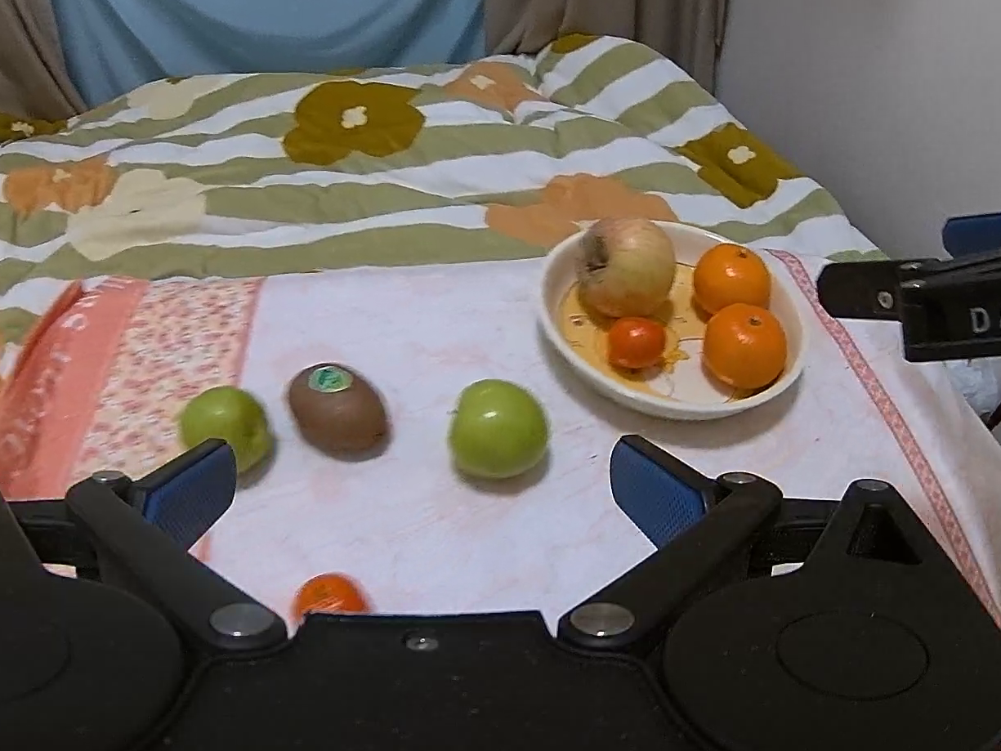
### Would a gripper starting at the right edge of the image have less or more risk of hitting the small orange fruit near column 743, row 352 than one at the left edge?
More

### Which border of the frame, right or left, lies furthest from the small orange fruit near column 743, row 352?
Left

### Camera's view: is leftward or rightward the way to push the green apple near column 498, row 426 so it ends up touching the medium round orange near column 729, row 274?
Rightward

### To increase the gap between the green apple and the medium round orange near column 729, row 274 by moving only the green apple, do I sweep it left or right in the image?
Left

